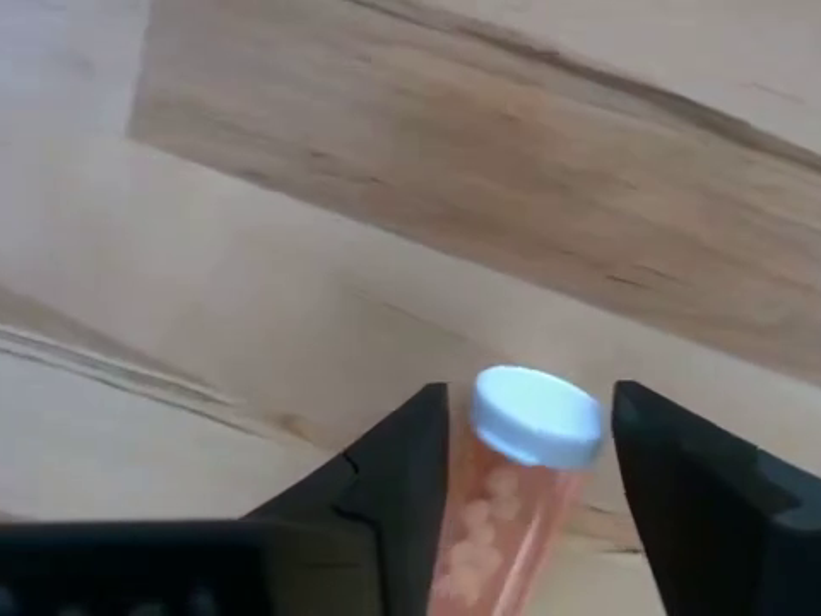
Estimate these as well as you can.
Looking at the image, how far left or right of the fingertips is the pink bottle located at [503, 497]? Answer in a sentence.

The lateral move that lines the hand up with the pink bottle located at [503, 497] is 7 millimetres left.

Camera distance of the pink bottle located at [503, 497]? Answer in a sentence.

The camera depth at the pink bottle located at [503, 497] is 112 millimetres.

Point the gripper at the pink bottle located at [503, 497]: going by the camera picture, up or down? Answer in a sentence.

Per the wrist feed, pointing the jaws at the pink bottle located at [503, 497] needs a move down.

